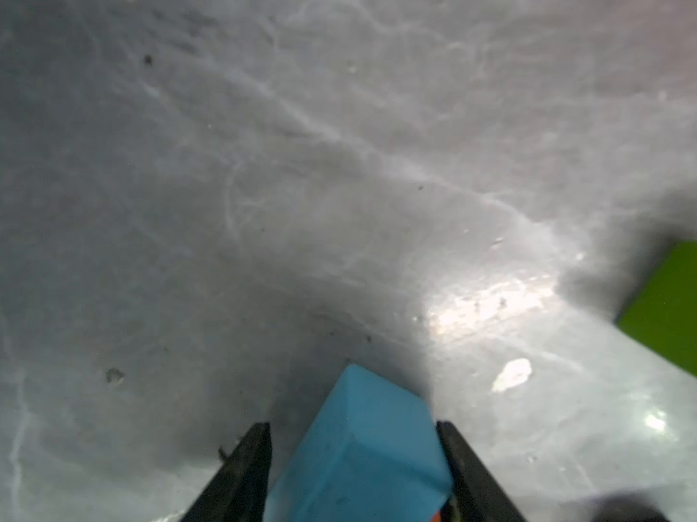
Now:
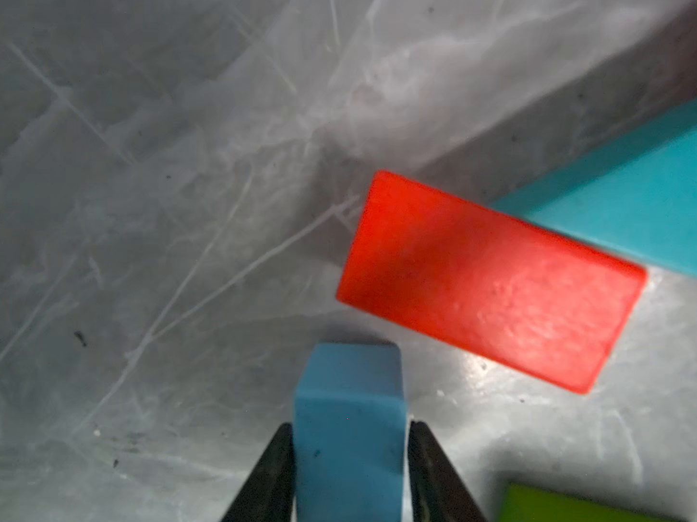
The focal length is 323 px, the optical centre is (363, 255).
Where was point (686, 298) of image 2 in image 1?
out of view
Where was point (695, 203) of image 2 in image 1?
out of view
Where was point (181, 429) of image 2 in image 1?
[275, 33]
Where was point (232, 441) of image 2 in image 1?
[350, 80]
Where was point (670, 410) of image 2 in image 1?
out of view
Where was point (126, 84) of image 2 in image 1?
out of view
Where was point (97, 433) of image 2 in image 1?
out of view
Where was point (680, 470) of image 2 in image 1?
out of view
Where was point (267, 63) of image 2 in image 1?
out of view
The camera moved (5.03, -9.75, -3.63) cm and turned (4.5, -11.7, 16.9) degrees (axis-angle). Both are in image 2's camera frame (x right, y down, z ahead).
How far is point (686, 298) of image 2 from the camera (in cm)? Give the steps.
Match in image 1: out of view, so can't triangulate
Estimated depth: about 9.3 cm
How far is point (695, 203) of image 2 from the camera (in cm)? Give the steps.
Match in image 1: out of view, so can't triangulate
Estimated depth: about 6.3 cm
